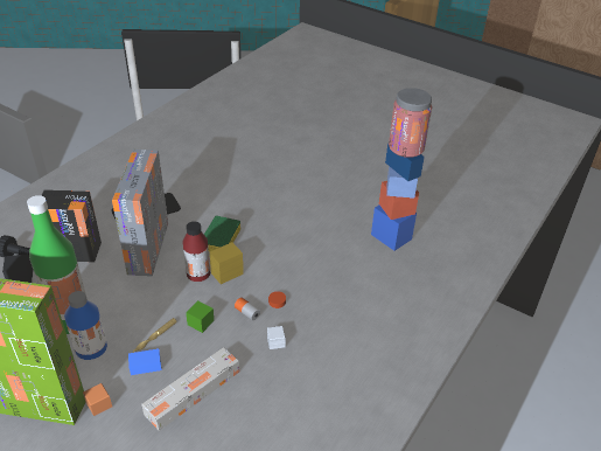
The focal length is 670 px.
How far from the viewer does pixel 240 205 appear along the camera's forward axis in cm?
165.3

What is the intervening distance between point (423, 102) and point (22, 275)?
0.888 meters

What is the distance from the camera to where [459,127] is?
6.412 ft

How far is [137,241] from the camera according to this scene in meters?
1.393

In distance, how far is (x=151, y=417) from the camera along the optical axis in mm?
1168

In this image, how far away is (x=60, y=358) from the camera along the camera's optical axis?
1.087 meters

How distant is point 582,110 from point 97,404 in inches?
64.30

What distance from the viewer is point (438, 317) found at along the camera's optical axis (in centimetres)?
138.8

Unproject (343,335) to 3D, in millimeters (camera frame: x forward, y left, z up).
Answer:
(1344, -87, -222)

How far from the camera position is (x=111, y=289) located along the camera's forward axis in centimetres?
142.7

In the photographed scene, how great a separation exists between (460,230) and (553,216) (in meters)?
0.850

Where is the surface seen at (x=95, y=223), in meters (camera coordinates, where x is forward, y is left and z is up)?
(1.483, 0.446, 0.003)

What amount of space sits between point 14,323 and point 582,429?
1.897 meters

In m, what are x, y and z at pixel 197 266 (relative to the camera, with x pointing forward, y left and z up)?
(1.421, 0.215, -0.087)

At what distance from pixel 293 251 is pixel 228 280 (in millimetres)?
170

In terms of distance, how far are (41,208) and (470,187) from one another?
1054mm

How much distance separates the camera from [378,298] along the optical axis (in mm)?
1425

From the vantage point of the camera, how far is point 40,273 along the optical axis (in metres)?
1.230
